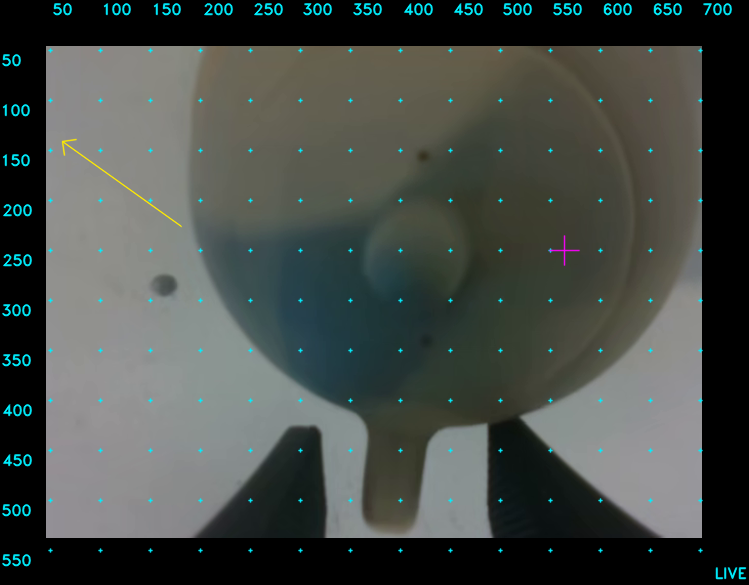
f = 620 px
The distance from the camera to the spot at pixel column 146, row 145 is 15.6cm.
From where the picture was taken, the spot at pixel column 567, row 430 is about 17.5cm away.
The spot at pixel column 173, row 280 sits 16.8cm from the camera.
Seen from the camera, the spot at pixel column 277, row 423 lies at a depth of 18.2cm.
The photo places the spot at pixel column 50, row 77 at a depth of 15.2cm.
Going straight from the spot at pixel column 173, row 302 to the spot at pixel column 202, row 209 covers 3.0cm.
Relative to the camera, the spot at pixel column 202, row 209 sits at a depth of 15.6cm.
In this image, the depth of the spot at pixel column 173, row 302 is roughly 17.1cm.
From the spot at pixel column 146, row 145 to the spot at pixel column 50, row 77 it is 2.7cm.
